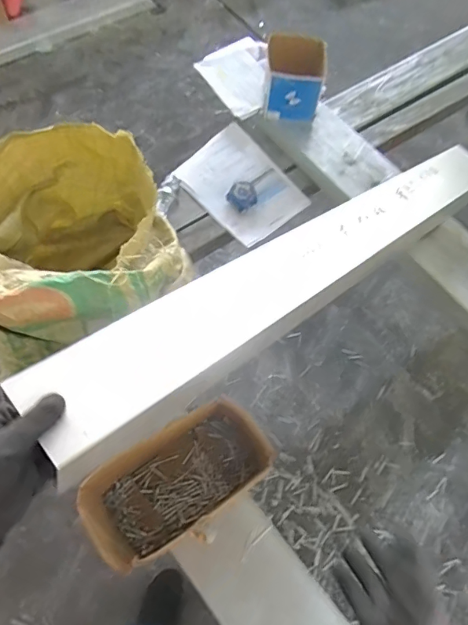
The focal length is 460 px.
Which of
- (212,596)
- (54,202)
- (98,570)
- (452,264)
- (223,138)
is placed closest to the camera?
(212,596)

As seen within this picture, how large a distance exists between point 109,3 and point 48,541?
2.26 m

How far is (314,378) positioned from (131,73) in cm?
158.6

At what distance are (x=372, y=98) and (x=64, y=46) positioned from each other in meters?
1.54

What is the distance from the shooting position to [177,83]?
2039 mm

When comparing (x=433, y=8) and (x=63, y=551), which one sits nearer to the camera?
(x=63, y=551)

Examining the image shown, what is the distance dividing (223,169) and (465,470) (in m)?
1.14

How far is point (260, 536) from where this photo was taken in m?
0.73

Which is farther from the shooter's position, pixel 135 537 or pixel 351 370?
pixel 351 370

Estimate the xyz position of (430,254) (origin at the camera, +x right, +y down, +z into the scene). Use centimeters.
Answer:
(41.7, -12.3, 97.4)

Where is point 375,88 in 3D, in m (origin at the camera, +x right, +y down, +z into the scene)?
(0.379, -0.599, 1.229)

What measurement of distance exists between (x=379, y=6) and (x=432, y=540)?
242.3 centimetres

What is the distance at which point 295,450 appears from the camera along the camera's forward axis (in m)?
1.41

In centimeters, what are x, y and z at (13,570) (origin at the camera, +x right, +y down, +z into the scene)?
(-59.3, 69.2, 122.9)

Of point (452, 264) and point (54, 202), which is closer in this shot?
point (54, 202)

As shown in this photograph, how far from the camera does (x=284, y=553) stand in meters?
0.72

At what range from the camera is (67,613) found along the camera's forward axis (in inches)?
47.96

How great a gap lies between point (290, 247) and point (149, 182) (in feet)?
0.82

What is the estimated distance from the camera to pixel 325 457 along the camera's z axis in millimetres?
1402

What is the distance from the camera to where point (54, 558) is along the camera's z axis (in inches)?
49.91

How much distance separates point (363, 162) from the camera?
3.516 ft

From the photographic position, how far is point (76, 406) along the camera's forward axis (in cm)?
44.2

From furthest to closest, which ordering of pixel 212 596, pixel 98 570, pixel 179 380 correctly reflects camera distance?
pixel 98 570 → pixel 212 596 → pixel 179 380
